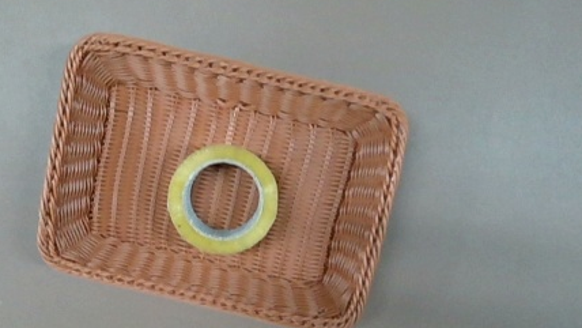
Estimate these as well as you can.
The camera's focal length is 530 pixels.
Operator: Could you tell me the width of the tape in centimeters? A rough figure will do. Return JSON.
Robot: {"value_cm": 11}
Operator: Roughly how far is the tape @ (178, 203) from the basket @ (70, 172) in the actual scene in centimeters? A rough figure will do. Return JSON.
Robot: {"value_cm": 12}
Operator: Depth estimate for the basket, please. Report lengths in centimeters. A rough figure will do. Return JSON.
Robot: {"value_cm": 56}
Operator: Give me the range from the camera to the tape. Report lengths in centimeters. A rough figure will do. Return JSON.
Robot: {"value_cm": 54}
